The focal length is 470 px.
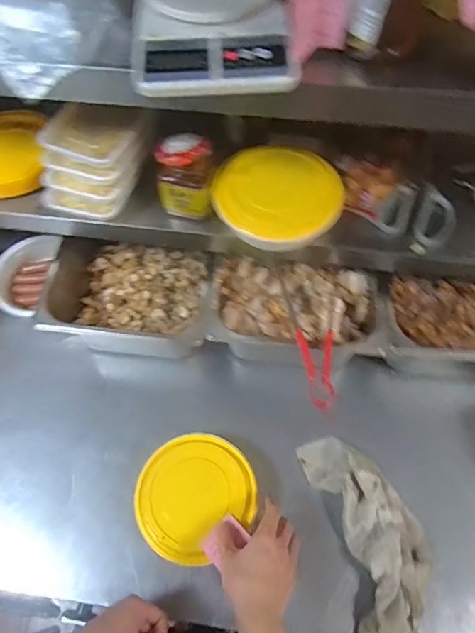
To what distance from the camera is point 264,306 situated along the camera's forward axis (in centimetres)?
77.9

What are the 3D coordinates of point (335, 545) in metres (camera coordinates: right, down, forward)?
(0.141, 0.329, 0.699)

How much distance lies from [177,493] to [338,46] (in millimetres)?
587

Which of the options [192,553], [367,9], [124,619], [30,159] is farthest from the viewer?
[30,159]

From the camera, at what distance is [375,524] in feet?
2.239

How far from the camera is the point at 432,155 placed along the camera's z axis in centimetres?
77.2

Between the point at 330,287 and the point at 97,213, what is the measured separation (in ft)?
1.241

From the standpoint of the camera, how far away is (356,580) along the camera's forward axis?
0.677 meters

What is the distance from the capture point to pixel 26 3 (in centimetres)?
45.4

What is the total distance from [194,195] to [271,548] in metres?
0.464

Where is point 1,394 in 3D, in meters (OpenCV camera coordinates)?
(-0.415, 0.137, 0.825)

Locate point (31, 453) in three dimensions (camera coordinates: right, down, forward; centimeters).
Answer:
(-33.0, 21.9, 75.8)

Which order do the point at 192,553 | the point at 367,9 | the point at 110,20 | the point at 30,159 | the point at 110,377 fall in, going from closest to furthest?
the point at 367,9 < the point at 110,20 < the point at 192,553 < the point at 30,159 < the point at 110,377

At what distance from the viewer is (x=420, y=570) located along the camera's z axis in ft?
2.154

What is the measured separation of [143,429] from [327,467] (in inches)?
12.07

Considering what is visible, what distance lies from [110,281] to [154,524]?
1.384 ft

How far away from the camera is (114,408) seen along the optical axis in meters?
0.807

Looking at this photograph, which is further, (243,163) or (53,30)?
(243,163)

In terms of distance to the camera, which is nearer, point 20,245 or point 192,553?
point 192,553

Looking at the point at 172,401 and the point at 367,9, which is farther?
the point at 172,401

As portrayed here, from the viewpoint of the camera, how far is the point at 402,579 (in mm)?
643

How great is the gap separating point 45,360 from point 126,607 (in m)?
0.438

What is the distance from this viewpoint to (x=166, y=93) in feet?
1.408
